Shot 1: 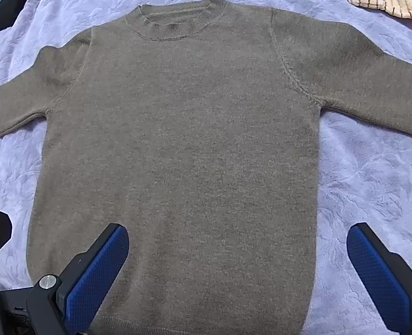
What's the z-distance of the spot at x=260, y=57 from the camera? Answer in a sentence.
By my estimate, the spot at x=260, y=57 is 12.5 in from the camera.

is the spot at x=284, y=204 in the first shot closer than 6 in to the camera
No

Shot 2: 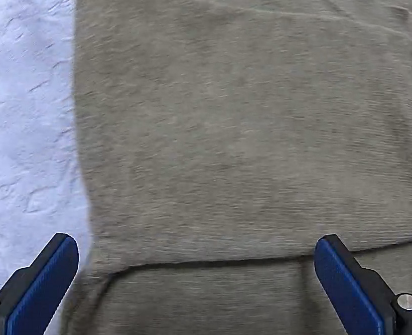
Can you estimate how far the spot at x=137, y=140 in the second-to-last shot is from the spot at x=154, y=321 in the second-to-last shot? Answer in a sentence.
Measured point to point, the spot at x=154, y=321 in the second-to-last shot and the spot at x=137, y=140 in the second-to-last shot are 8.4 in apart.

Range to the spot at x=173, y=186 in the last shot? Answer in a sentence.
The image puts the spot at x=173, y=186 in the last shot at a depth of 4.9 in.

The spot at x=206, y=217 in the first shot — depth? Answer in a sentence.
The distance from the camera to the spot at x=206, y=217 in the first shot is 10.6 in.

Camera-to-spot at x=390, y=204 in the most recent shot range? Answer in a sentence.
The depth of the spot at x=390, y=204 in the most recent shot is 5.0 in.

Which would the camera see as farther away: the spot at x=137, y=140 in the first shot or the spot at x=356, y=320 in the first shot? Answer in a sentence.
Comparing the spot at x=137, y=140 in the first shot with the spot at x=356, y=320 in the first shot, the object at greater depth is the spot at x=137, y=140 in the first shot.

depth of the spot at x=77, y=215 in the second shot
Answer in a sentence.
The camera sees the spot at x=77, y=215 in the second shot at a depth of 5.0 in.

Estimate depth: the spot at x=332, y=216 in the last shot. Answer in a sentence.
Looking through the camera, the spot at x=332, y=216 in the last shot is about 4.9 in away.

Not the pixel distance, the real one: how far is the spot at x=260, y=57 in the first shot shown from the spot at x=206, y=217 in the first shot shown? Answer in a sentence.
Measured point to point, the spot at x=260, y=57 in the first shot shown and the spot at x=206, y=217 in the first shot shown are 8.5 in apart.

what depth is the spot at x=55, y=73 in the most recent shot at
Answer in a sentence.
The distance from the camera to the spot at x=55, y=73 in the most recent shot is 5.5 in.

